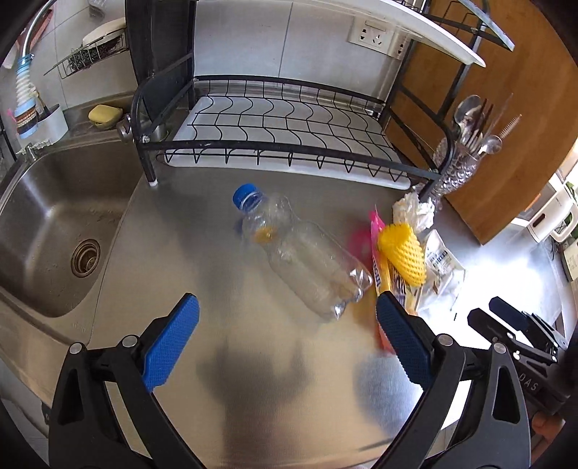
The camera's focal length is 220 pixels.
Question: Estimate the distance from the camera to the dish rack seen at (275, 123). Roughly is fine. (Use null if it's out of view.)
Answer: 32 centimeters

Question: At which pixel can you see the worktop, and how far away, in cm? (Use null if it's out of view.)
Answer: (202, 267), 21 centimeters

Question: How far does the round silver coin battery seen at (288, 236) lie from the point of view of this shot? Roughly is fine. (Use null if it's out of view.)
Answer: null

